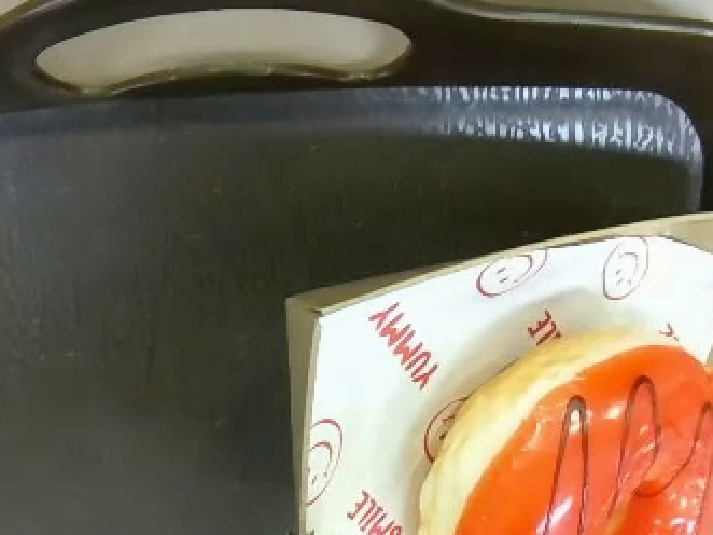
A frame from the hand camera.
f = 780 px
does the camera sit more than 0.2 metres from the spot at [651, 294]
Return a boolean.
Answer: False
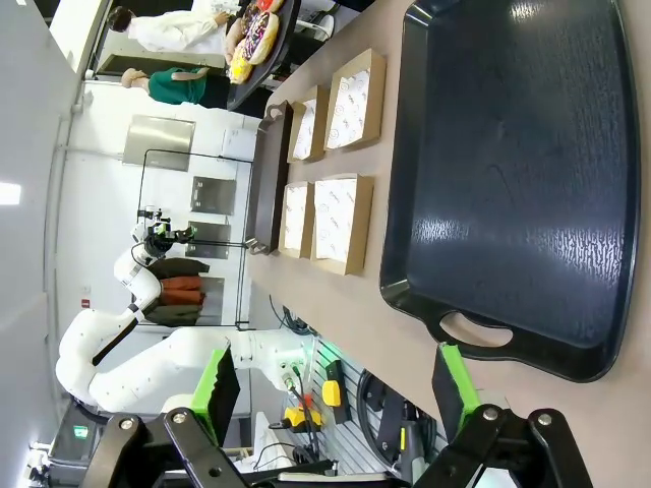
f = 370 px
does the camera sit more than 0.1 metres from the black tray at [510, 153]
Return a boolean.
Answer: True
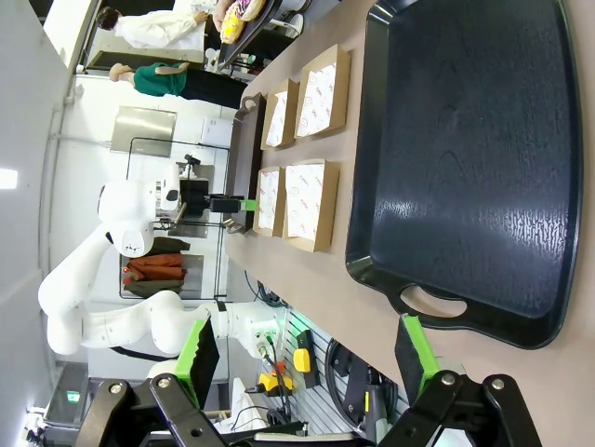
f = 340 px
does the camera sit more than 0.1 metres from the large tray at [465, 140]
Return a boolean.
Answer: True
